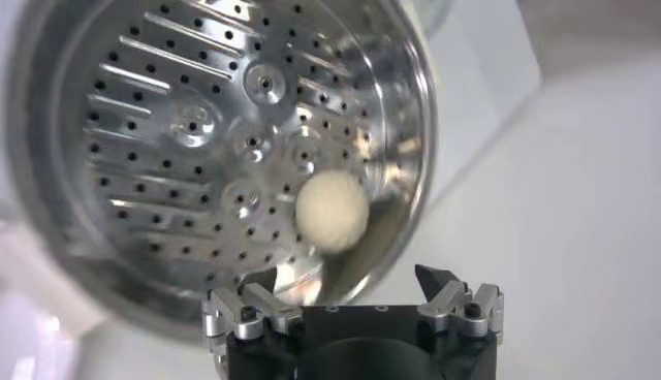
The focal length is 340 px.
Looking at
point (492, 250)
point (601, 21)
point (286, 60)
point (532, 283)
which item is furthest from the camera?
point (601, 21)

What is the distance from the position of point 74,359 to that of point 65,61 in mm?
323

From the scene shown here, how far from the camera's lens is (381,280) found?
0.298 m

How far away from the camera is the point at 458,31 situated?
0.579m

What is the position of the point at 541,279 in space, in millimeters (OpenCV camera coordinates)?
(239, 95, 386)

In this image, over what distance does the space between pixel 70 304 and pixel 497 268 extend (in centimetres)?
43.3

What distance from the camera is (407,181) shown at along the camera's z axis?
326mm

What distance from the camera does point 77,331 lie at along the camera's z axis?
222mm

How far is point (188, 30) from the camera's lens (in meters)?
0.266

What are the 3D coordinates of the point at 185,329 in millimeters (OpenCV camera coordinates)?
(-102, 92, 232)

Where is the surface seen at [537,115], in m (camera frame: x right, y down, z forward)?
(0.382, -0.152, 0.631)

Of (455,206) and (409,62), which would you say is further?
(455,206)

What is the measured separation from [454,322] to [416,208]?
0.564 feet

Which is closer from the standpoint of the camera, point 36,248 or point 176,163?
point 36,248

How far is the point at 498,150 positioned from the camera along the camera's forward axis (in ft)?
2.030

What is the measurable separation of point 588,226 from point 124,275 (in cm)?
48.5

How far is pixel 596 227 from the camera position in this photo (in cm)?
39.4

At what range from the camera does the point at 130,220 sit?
0.266 metres

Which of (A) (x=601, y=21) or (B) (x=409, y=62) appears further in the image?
(A) (x=601, y=21)

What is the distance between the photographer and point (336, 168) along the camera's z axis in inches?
13.26

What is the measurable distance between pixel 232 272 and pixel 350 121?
182 mm

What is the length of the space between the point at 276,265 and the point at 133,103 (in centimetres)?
18.2

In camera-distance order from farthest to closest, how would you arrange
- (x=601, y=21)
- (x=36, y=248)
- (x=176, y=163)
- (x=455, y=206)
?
(x=601, y=21)
(x=455, y=206)
(x=176, y=163)
(x=36, y=248)
